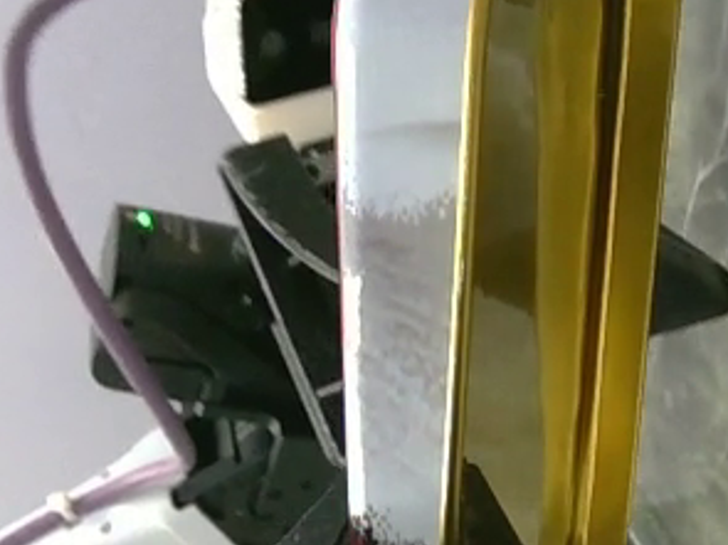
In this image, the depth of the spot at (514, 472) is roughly 17.2cm.
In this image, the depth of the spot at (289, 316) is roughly 29.0cm.
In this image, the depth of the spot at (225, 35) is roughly 31.7cm.
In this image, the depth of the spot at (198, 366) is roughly 37.6cm.
